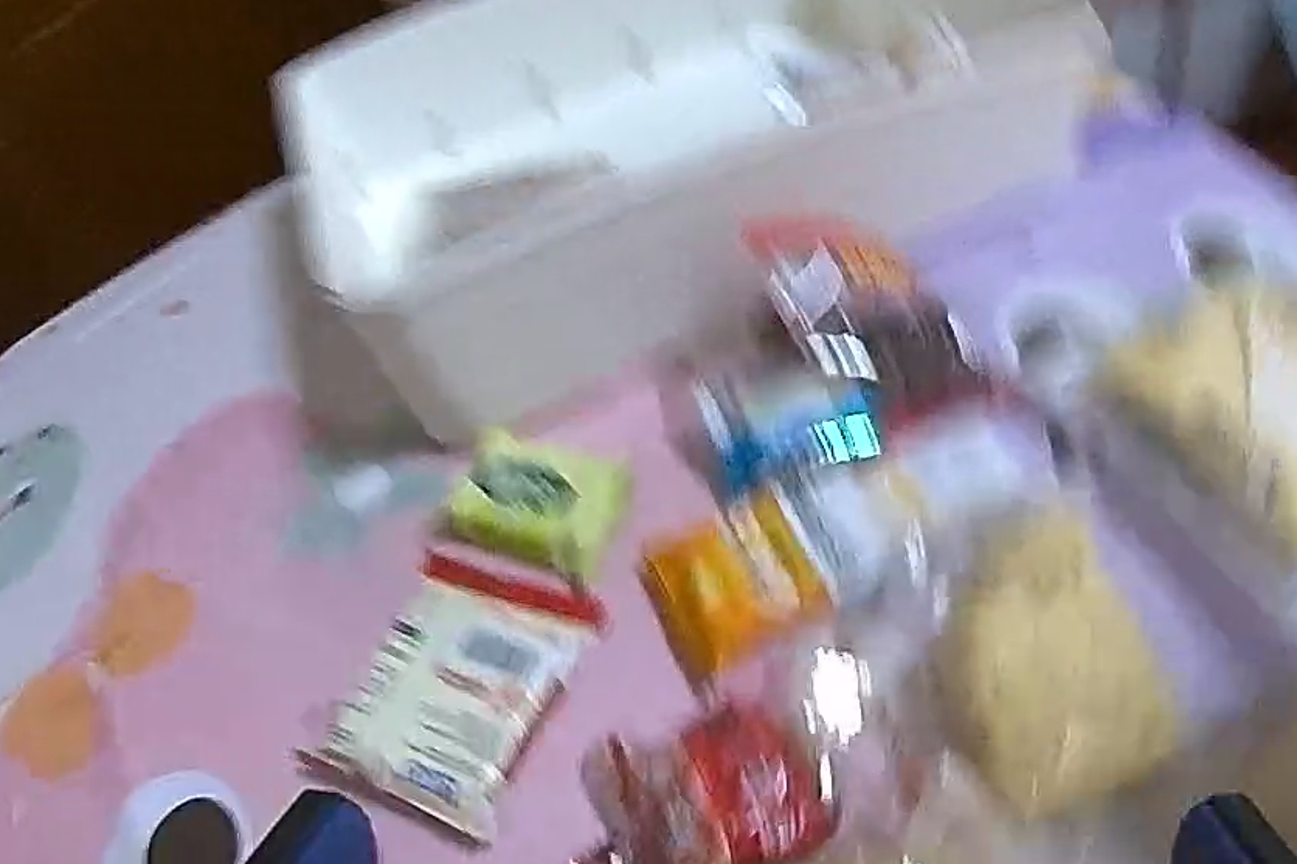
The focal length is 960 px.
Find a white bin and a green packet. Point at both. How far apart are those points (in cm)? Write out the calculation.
White bin: at (539, 233), depth ≈ 28.5 cm
Green packet: at (548, 506), depth ≈ 30.7 cm
Gap across the image ≈ 8.6 cm
Depth gap = 30.7 - 28.5 = 2.2 cm
Straight-line distance = √(gap across the image² + depth gap²) = √(8.6² + 2.2²) = 8.9 cm
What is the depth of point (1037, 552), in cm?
26.0
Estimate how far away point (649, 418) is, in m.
0.346
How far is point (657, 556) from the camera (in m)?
0.293
